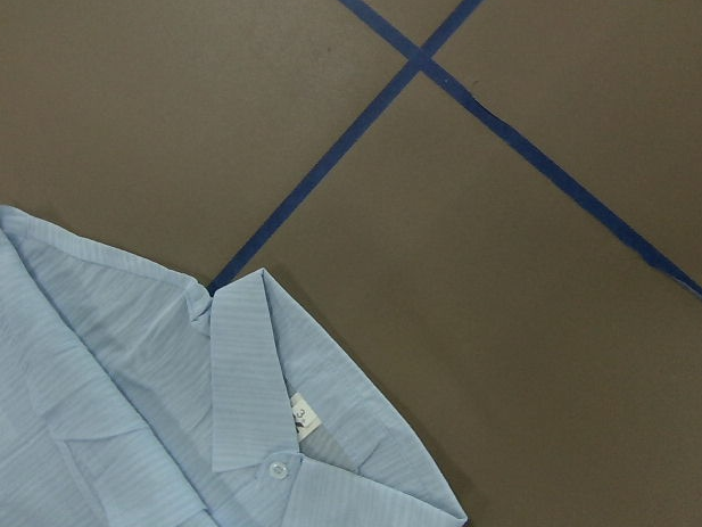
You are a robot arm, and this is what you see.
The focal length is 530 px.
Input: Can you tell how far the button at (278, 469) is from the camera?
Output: 344 mm
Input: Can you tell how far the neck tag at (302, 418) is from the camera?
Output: 345 mm
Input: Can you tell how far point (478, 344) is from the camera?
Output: 329 mm
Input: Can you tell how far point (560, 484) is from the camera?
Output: 317 mm
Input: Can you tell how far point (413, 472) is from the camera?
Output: 329 mm
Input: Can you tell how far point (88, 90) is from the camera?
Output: 382 mm
